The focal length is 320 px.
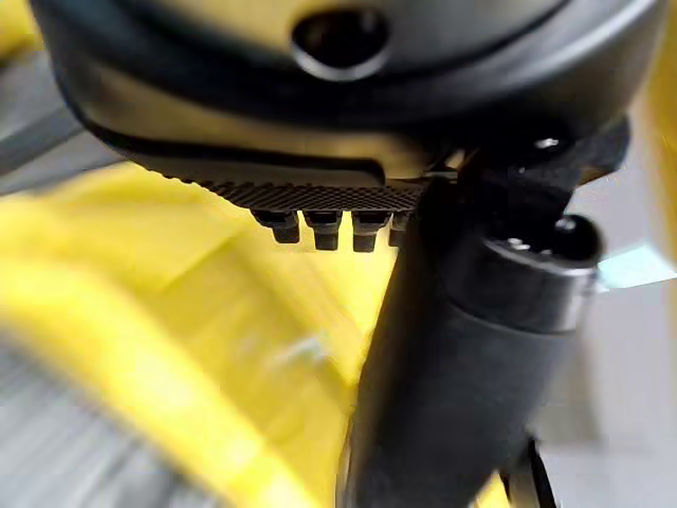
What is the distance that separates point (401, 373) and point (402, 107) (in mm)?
47

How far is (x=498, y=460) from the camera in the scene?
0.066 m

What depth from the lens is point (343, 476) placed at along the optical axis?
0.088 metres

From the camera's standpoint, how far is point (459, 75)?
44 mm

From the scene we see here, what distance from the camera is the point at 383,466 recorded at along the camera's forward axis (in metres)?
0.070

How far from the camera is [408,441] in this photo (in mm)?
67

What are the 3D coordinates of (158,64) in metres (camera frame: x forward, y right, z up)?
(0.042, -0.026, 0.027)

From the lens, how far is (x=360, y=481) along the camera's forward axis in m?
0.075

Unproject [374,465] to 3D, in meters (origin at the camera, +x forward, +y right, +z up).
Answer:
(0.071, 0.005, -0.044)

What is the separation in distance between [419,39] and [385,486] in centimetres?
8.5

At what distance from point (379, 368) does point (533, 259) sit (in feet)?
0.119

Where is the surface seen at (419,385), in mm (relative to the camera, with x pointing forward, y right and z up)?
(61, 13, -23)

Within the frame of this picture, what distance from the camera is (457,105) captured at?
0.045 metres

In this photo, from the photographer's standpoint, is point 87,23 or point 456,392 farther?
point 456,392

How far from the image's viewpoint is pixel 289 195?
0.237 feet

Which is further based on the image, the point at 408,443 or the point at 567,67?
the point at 408,443

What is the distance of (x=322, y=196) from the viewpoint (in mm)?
71

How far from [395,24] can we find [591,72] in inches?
1.08

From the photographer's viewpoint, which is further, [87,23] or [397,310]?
[397,310]

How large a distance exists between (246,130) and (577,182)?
52mm
